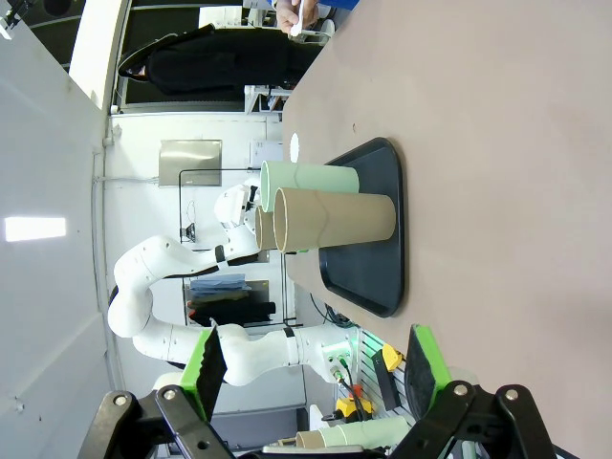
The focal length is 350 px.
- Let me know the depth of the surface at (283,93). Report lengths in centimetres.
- 305.4 cm
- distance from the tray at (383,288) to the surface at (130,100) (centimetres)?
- 464.6 cm
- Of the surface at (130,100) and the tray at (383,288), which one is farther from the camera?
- the surface at (130,100)
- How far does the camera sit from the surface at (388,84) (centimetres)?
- 46.6 cm
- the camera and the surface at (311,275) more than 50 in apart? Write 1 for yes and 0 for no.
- 0
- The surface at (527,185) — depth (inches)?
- 10.0 in
